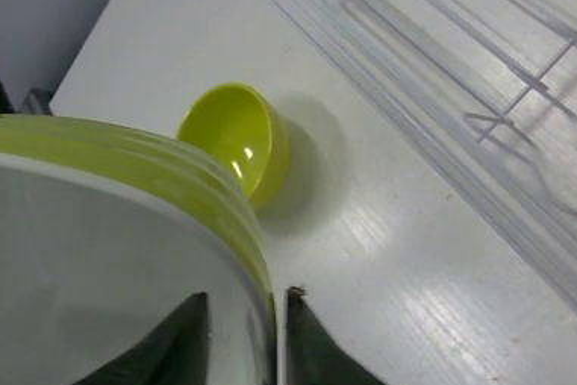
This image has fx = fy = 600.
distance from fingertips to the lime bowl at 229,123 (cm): 38.4
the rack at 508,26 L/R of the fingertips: right
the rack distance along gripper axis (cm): 28.3
